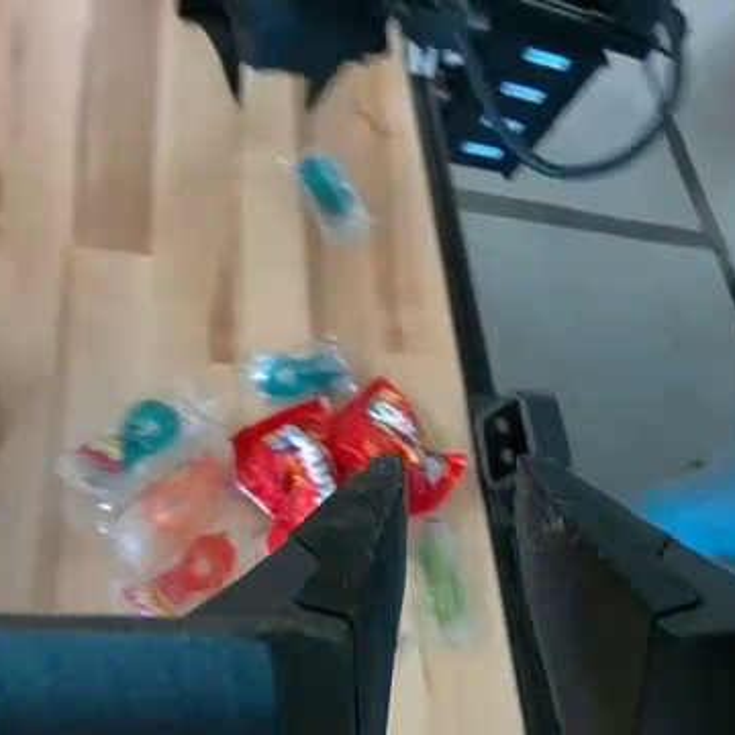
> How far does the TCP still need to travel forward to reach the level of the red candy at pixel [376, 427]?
0.226 m
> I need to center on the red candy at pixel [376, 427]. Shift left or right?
left
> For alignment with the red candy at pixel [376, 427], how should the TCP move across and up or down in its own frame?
0.027 m left, 0.093 m down
